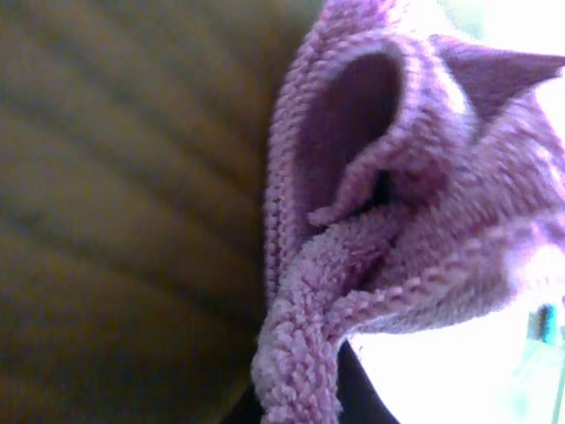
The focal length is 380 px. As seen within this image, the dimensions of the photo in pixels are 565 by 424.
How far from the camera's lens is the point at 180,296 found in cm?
7.8

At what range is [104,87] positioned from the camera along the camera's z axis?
6.3 centimetres

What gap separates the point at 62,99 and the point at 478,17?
0.640 ft

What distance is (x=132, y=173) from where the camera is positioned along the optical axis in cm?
6.8

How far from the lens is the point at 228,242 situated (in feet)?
0.278

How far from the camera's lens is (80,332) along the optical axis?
6.5 centimetres

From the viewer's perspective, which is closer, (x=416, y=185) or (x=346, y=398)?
(x=346, y=398)

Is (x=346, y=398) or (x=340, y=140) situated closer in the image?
(x=346, y=398)

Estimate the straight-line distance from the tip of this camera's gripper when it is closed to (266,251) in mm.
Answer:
26

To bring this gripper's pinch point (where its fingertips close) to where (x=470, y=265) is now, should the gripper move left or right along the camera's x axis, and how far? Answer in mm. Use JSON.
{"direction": "right", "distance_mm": 35}

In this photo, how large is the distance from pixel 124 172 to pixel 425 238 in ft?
0.209

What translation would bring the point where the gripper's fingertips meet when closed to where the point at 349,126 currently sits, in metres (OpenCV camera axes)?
(0.012, -0.056, 0.001)

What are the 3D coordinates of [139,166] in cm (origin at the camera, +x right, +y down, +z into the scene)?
(-2.5, -0.8, 6.9)

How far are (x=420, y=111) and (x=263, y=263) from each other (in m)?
0.051

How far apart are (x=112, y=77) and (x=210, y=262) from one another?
0.129ft

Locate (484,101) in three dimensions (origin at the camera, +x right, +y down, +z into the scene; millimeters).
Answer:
(50, -27, 92)

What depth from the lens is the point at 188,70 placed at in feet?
0.238

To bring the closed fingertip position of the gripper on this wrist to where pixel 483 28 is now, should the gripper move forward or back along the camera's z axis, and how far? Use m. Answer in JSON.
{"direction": "forward", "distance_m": 0.091}

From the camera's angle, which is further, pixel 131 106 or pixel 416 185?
pixel 416 185

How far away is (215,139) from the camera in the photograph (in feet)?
0.258

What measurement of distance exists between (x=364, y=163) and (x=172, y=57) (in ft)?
0.151

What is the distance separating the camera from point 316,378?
68 mm

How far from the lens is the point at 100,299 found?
67 millimetres

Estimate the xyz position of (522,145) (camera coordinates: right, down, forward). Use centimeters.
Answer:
(5.5, -1.5, 8.4)
